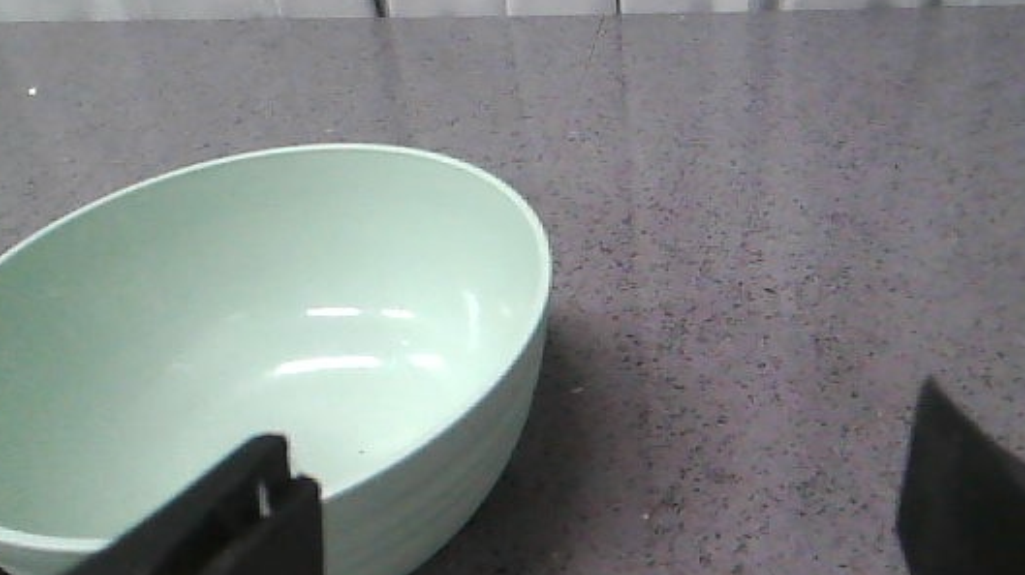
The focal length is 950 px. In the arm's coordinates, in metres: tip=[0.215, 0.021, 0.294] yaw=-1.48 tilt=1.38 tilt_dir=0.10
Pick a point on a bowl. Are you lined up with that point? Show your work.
Bowl: pixel (264, 333)
Spot straight below the gripper: below the picture
Offset right in the picture ~ -0.152 m
Offset up in the picture ~ 0.238 m
Picture right, in the arm's axes = (cos(yaw), sin(yaw)) = (cos(-1.48), sin(-1.48)) = (0.091, -0.996)
Picture up, in the arm's axes = (-sin(yaw), cos(yaw)) = (0.996, 0.091)
Move = offset right * picture right + offset up * picture up = -0.152 * (0.091, -0.996) + 0.238 * (0.996, 0.091) = (0.223, 0.173) m
Goal = tip + move = (0.215, 0.021) + (0.223, 0.173) = (0.438, 0.194) m
Distance to move = sqrt(0.223**2 + 0.173**2) = 0.282 m
Lined up (within 0.02 m)? 0.282 >= 0.02, so no
